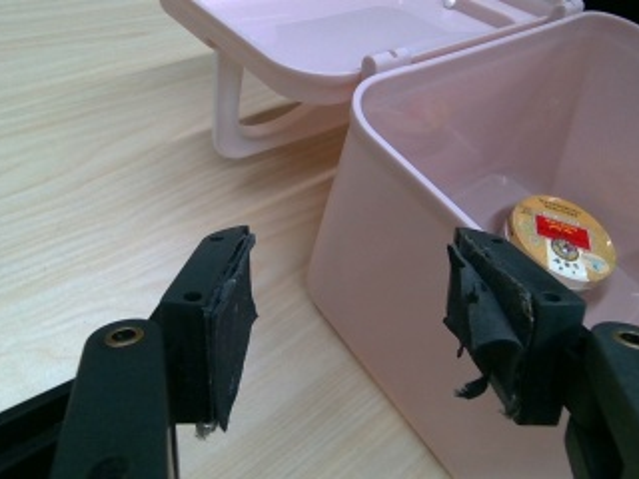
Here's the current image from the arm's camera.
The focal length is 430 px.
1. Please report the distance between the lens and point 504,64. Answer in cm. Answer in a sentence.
Along the camera's viewing axis, point 504,64 is 22.6cm out.
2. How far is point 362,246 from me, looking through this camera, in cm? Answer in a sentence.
In camera coordinates, point 362,246 has a depth of 18.0cm.
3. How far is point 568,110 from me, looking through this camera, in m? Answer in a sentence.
From where the picture was taken, point 568,110 is about 0.288m away.
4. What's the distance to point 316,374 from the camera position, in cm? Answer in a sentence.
Seen from the camera, point 316,374 lies at a depth of 22.2cm.
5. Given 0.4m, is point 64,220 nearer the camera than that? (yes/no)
Yes
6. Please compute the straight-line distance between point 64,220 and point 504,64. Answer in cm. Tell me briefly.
Straight-line distance, point 64,220 to point 504,64: 25.7cm.
